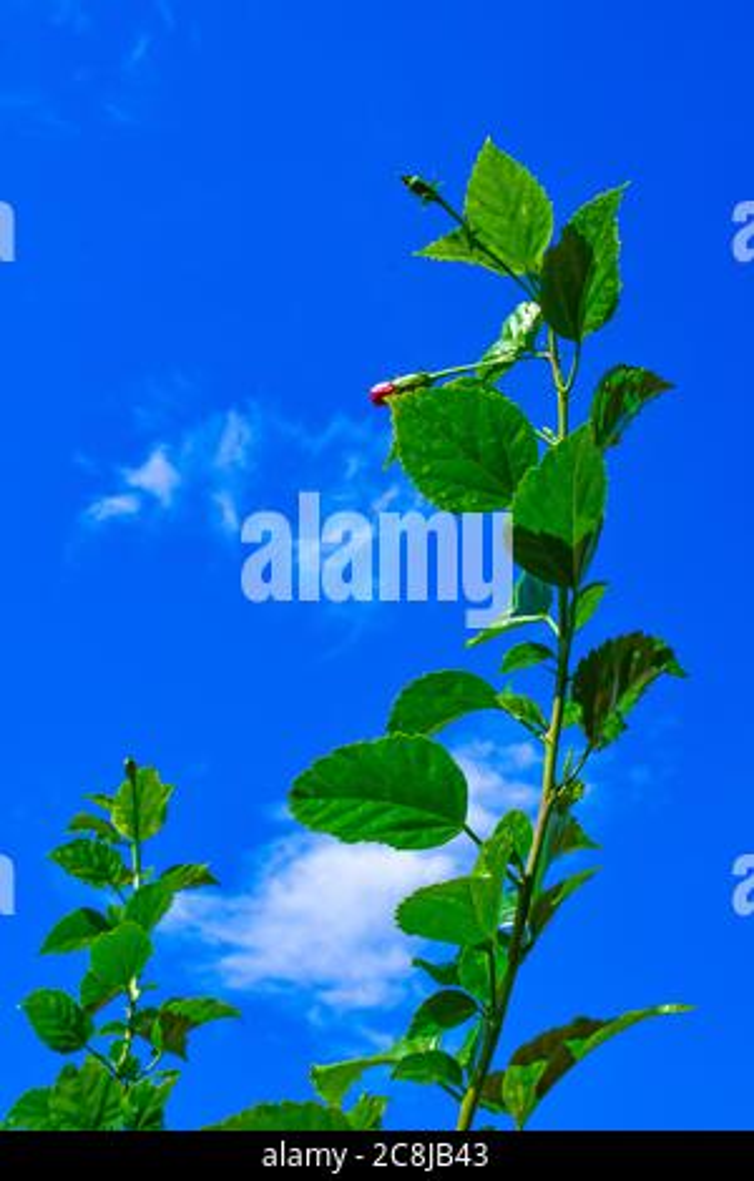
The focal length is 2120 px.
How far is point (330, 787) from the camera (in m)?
1.27
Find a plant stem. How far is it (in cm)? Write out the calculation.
Location: (546, 807)
Endpoints: (471, 1124), (576, 355)
Size in pixels = √((576 − 471)² + (1124 − 355)²) = 776 px
Real size ≈ 45.0 cm
Depth = focal length × real size ÷ size in pixels = 2120 × 45.0 ÷ 776 = 122.9 cm
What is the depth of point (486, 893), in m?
1.23
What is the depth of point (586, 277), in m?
1.45
